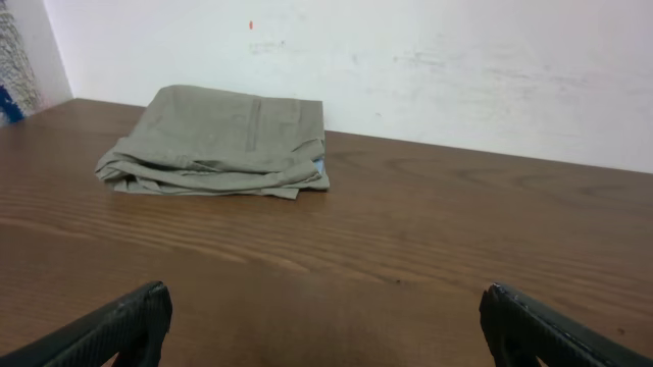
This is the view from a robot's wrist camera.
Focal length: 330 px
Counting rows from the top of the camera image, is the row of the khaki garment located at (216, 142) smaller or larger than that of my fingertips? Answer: smaller
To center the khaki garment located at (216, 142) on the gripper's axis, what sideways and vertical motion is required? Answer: 16.3 cm left / 8.4 cm down
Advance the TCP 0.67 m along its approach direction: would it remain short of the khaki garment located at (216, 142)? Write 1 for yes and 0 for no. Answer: 0
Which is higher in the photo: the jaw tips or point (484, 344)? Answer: the jaw tips
